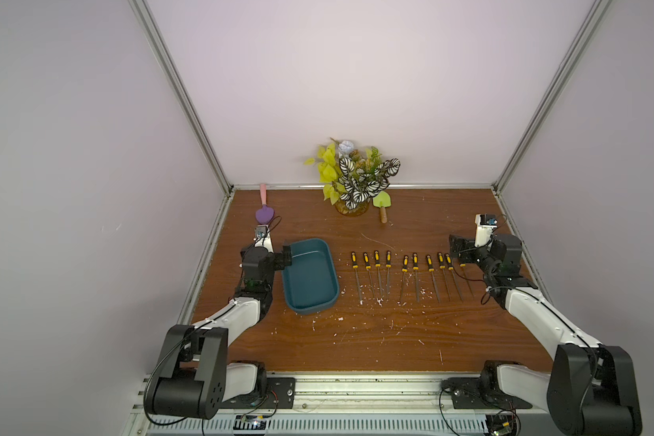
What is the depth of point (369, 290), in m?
0.937
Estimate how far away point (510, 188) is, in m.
1.216
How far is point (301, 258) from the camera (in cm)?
100.7
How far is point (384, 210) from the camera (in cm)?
113.9
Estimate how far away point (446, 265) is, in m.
0.998
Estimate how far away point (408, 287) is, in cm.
94.7
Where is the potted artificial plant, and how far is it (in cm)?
(350, 178), 90.1 cm
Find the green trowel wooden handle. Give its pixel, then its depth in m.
(383, 201), 1.193 m
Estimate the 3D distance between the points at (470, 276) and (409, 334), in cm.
29.7
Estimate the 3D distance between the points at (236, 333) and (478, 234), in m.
0.642
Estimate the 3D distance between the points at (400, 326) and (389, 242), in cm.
30.5
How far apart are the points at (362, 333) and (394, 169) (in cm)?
53.3
